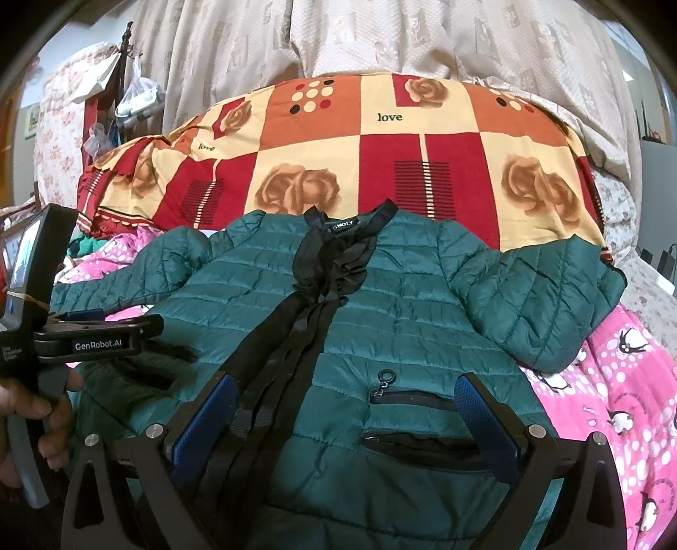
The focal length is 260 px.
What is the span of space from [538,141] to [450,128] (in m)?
0.218

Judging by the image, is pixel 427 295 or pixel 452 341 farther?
pixel 427 295

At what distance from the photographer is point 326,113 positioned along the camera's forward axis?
1.688 feet

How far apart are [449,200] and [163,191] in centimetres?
70.3

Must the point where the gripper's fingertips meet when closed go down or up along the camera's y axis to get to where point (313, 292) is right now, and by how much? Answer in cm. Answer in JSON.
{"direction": "up", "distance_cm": 4.6}

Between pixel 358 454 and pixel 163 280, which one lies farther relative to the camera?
pixel 163 280

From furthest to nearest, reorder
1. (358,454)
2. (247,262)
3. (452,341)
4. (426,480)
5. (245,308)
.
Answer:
(247,262) → (245,308) → (452,341) → (358,454) → (426,480)

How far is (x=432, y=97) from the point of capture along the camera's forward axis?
0.450 metres

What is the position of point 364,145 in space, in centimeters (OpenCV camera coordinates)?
(5.0, -33.3, 49.3)

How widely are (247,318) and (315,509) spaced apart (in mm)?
205

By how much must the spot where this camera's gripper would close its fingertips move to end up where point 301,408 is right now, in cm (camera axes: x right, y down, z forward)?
(-2.7, 3.5, 3.4)

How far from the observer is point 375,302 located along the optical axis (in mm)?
322

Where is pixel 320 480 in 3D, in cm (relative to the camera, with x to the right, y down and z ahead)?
(-1.1, 9.8, 11.8)

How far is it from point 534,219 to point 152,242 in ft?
2.415

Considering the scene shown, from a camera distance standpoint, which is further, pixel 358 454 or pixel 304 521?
pixel 358 454

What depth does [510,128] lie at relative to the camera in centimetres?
40.0

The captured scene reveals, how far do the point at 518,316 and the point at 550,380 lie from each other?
0.287 feet

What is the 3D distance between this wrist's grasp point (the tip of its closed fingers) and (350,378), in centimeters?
7.0

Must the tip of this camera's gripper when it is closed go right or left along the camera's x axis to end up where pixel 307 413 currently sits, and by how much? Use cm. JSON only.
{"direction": "left", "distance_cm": 2.3}

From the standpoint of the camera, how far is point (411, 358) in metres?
0.219

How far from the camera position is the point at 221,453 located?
12.5 cm

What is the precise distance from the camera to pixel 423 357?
0.219 m

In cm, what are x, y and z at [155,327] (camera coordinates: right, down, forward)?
(-15.3, 2.2, 17.6)

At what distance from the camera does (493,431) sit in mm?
70

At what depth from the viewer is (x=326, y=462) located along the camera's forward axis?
0.425ft

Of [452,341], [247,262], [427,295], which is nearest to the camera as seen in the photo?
[452,341]

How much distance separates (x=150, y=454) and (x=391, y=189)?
524mm
